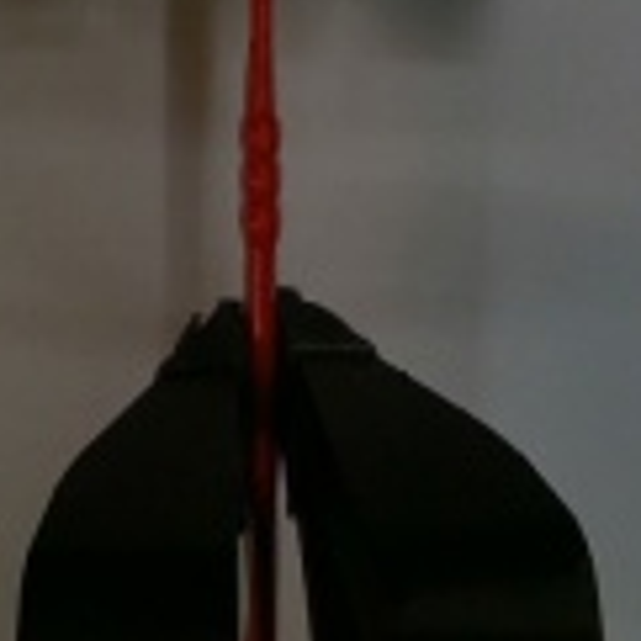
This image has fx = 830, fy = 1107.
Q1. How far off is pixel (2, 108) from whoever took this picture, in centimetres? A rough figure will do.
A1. 20cm

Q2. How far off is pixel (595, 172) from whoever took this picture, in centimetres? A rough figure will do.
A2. 19cm

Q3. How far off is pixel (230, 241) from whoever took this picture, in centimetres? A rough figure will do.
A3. 20cm

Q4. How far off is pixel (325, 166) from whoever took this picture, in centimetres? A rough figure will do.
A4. 20cm

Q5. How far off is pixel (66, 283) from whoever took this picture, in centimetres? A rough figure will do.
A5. 20cm

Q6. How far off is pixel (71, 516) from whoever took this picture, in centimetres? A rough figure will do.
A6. 8cm

